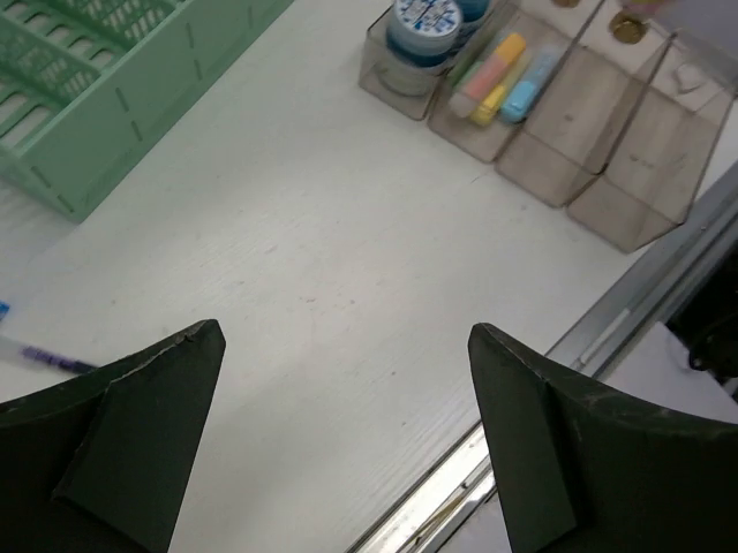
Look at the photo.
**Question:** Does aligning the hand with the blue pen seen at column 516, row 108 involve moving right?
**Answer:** Yes.

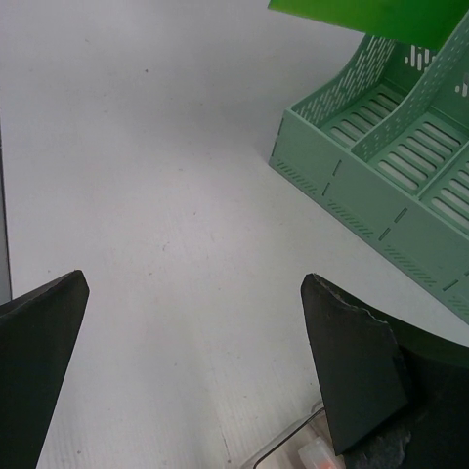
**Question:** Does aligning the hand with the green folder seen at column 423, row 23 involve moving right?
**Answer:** Yes.

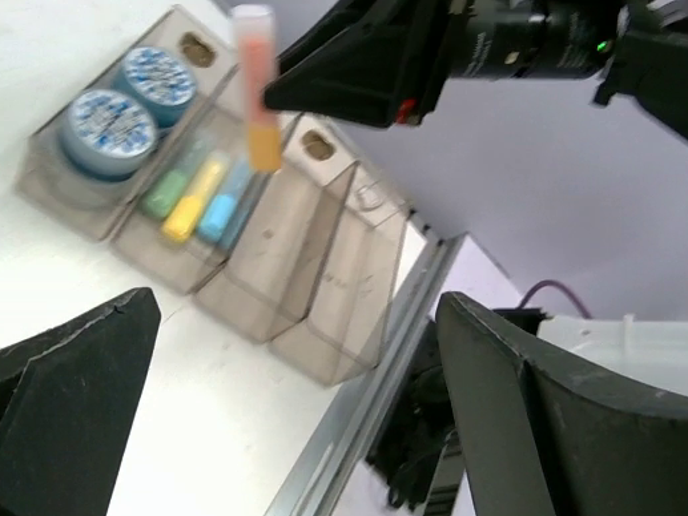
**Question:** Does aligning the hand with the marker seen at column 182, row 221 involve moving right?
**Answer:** No.

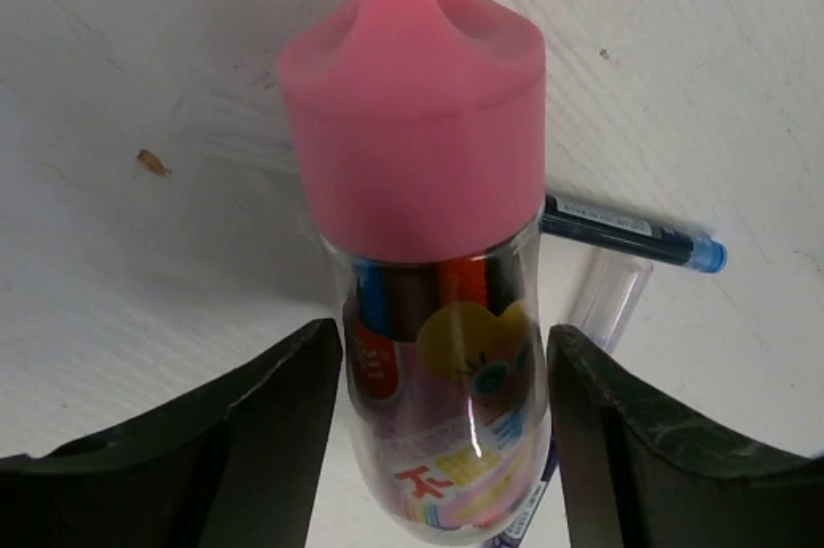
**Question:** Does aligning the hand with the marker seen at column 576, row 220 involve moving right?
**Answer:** Yes.

